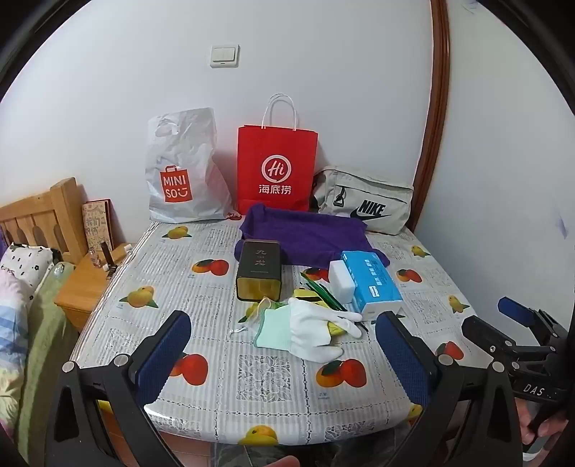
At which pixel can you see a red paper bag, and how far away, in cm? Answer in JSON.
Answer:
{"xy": [276, 168], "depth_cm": 61.2}

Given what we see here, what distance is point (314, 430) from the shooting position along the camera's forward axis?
222 mm

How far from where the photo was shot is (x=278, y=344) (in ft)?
1.034

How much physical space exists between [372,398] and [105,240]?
40.02 inches

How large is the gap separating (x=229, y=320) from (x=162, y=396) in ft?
0.589

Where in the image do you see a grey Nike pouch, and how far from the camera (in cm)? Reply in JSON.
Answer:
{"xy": [367, 201], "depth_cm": 65.1}

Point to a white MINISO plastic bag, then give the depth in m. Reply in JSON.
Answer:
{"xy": [179, 168], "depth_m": 0.488}

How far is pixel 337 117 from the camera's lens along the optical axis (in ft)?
2.117

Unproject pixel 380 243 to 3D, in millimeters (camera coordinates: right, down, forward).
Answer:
(300, -18, 640)

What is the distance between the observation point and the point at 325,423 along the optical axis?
230 millimetres

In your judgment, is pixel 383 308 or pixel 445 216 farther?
pixel 445 216

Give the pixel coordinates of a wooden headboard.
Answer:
(42,212)

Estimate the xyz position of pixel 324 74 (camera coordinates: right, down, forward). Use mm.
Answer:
(135, -578, 553)

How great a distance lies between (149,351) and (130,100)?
33.56 inches

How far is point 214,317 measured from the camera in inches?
14.35

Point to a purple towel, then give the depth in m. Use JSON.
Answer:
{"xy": [305, 233], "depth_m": 0.624}

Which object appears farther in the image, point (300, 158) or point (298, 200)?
point (298, 200)

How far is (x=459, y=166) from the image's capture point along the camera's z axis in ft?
1.909

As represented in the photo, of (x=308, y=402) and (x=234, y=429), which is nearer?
(x=234, y=429)

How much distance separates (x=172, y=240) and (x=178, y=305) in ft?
0.748

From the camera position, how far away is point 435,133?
64.2 centimetres

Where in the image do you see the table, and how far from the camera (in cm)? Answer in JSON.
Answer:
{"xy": [215, 405], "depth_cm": 23.6}

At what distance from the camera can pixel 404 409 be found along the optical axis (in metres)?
0.238
